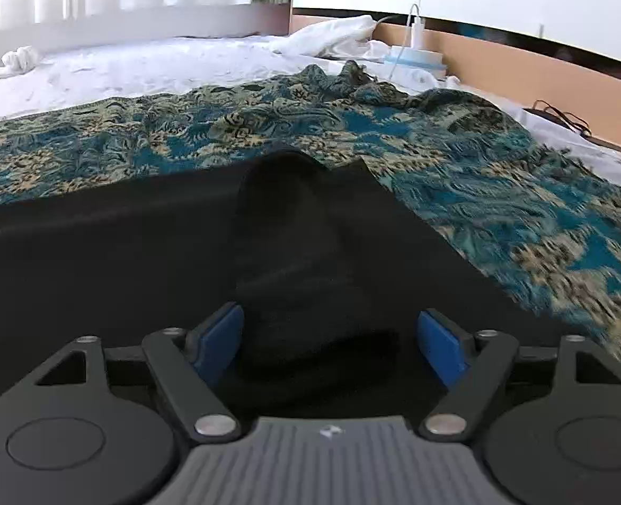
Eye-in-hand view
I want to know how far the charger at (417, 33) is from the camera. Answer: Roughly 80 centimetres.
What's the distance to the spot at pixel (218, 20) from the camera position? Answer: Roughly 145 centimetres.
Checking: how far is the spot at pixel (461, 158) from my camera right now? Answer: Roughly 33 centimetres.
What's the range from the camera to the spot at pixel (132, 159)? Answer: Roughly 32 centimetres.
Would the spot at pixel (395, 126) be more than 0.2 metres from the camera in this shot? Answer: Yes.
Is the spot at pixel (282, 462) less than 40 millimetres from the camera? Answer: No.
